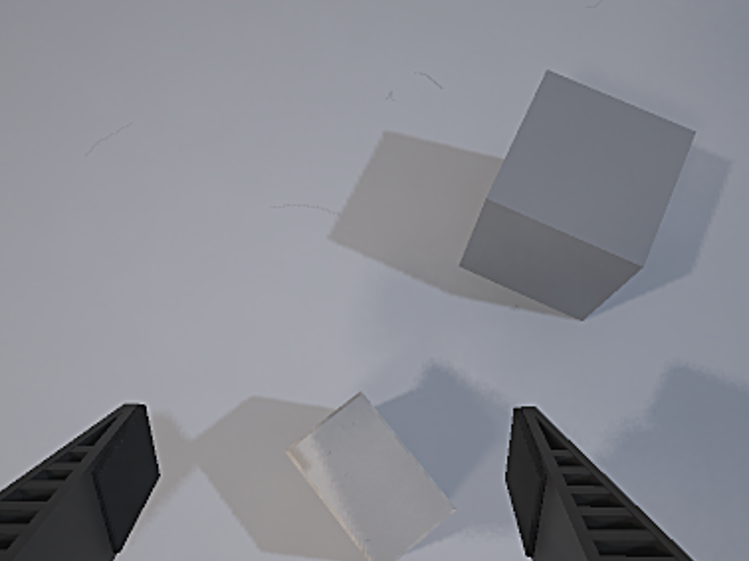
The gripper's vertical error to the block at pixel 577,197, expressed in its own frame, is 1 in up.
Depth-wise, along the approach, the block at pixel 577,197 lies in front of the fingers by 3 in.
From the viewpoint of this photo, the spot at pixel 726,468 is 8 in away.
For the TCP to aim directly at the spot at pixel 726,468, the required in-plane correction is 5 in to the right and 2 in down.
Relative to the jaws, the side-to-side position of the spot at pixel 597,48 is 4 in to the right.
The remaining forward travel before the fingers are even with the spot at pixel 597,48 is 7 in.
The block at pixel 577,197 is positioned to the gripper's right.
